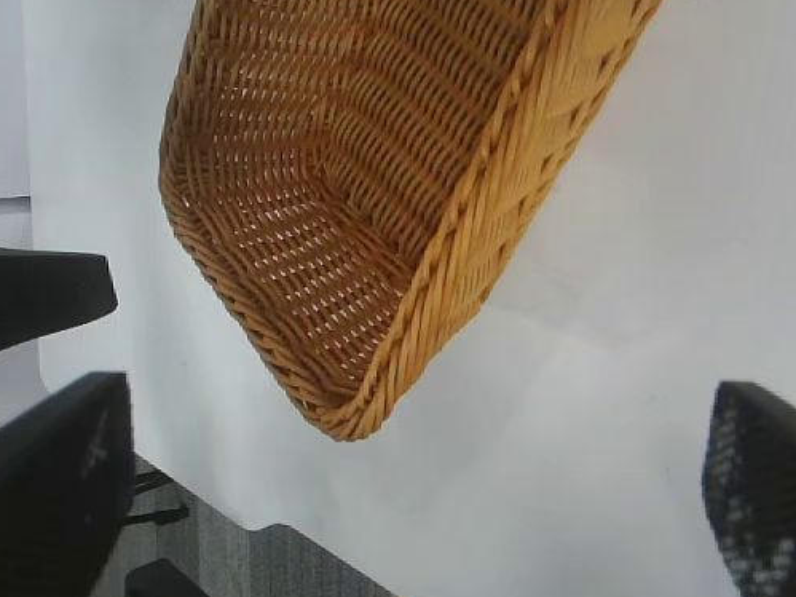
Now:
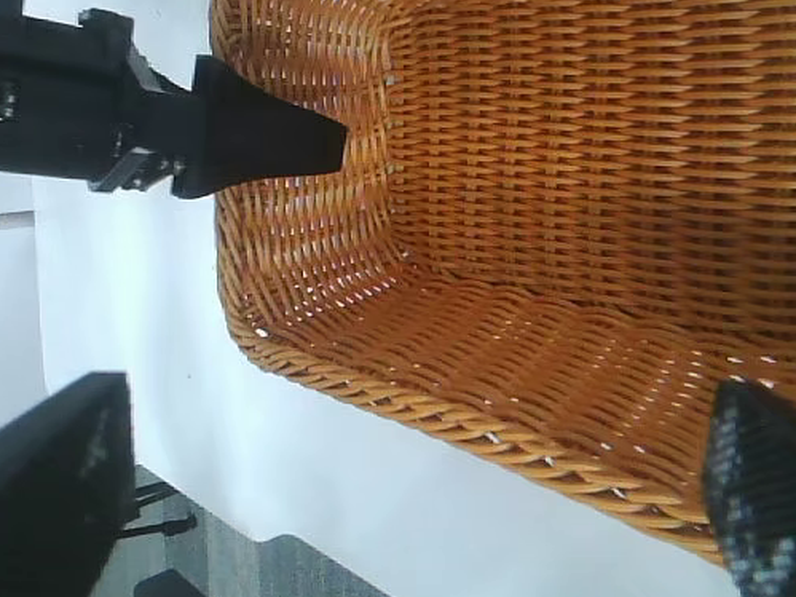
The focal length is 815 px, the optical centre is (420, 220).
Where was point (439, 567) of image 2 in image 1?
[430, 559]
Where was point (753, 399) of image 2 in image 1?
on the gripper
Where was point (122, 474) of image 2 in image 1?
on the gripper
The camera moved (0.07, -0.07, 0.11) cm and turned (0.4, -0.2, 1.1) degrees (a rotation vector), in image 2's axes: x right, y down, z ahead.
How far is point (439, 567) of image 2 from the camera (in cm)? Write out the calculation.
Match in image 1: (430, 559)
Lens distortion: small
Without the rotation = (430, 559) rotated by (-0.4, 0.2, -1.1) degrees = (439, 565)
Disparity in y = 565 - 567 = -2 px, too small to triangulate
Estimated depth ≈ 40.8 cm
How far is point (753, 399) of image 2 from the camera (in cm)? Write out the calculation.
Match in image 1: it moves with the camera, so can't triangulate
Estimated depth ≈ 11.1 cm
